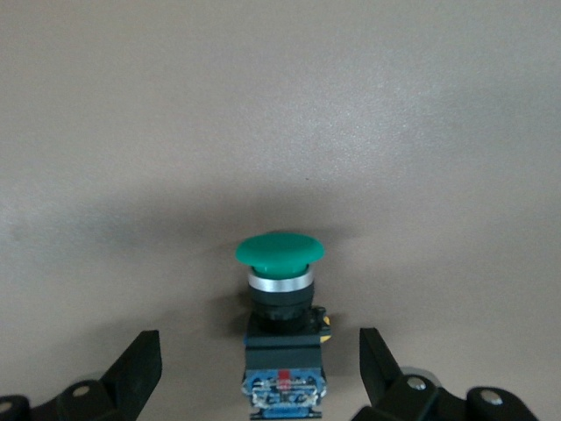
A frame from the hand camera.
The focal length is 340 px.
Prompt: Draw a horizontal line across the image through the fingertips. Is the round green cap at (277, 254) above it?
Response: Yes.

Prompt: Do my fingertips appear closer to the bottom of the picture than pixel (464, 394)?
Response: No.

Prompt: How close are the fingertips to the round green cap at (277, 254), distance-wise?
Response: 4.4 cm.

